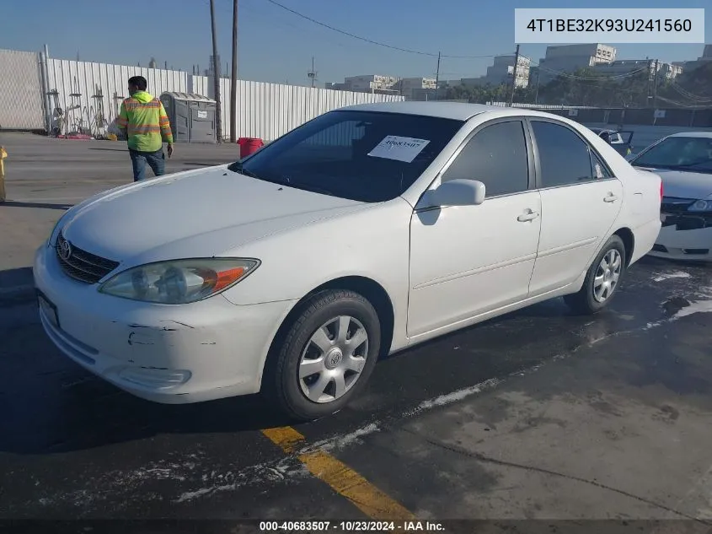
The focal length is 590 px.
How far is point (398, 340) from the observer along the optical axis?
3404 millimetres

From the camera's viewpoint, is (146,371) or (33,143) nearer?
(146,371)

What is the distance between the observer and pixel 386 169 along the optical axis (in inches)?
143

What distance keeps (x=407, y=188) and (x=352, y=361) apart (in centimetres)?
103

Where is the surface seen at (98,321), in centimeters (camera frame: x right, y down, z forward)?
(-115, 24, 263)

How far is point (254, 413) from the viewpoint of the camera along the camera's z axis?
3.18m

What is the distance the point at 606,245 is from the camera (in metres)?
4.82

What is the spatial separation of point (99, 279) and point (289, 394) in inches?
41.5

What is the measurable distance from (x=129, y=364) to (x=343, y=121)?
244 centimetres

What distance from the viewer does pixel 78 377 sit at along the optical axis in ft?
11.3

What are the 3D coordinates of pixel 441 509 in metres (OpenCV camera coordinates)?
(0.36, 1.04, 2.52)

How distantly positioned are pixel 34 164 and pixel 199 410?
12.6 metres

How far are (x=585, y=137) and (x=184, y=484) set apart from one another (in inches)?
153

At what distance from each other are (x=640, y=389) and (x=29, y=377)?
12.2 ft

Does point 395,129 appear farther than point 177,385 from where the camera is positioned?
Yes

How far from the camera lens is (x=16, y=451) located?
107 inches

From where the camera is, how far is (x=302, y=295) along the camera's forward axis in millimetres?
2812

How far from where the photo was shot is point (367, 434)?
306 centimetres

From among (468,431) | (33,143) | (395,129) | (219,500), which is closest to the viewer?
(219,500)

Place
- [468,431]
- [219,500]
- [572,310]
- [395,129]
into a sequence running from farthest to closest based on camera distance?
[572,310] > [395,129] > [468,431] > [219,500]

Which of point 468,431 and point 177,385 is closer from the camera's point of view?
point 177,385

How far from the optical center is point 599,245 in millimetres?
4719

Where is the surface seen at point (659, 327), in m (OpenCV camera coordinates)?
(2.53, 0.51, 4.93)
